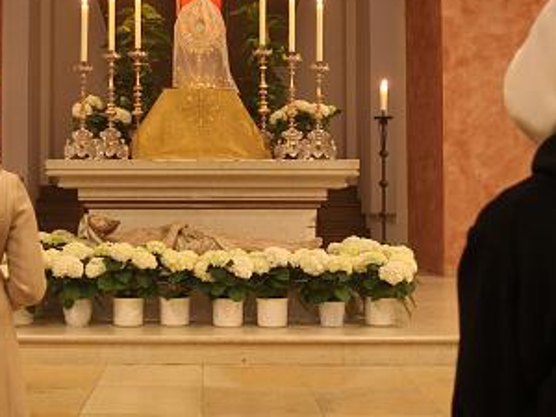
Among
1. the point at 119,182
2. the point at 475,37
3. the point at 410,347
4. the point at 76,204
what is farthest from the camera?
the point at 76,204

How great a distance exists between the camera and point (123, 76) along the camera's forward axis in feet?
29.9

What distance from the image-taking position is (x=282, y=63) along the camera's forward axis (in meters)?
13.4

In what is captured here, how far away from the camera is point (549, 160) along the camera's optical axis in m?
1.50

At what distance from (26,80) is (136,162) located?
6414mm

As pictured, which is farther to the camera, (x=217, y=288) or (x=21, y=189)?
(x=217, y=288)

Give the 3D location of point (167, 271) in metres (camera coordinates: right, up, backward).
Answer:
(-0.71, -0.40, -6.26)

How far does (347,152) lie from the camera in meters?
14.4

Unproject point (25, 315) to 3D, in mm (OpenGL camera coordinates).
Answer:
(-1674, -711, -6362)

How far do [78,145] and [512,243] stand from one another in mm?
6306

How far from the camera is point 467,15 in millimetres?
9294

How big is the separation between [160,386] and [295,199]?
95.8 inches

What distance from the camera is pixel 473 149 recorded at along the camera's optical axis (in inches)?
368

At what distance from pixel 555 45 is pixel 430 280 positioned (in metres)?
7.78

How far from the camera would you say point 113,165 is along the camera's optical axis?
7.20 metres

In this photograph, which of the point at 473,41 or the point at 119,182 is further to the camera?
the point at 473,41

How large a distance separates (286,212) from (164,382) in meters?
2.38

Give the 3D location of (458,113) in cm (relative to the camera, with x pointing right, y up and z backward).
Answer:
(170, 90, -932)

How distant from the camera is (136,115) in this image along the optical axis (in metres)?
7.81

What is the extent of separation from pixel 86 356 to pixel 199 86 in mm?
2807

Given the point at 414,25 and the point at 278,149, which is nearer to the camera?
the point at 278,149

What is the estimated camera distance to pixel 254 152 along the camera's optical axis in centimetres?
767

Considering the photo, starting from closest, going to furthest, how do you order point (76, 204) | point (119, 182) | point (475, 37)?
1. point (119, 182)
2. point (475, 37)
3. point (76, 204)
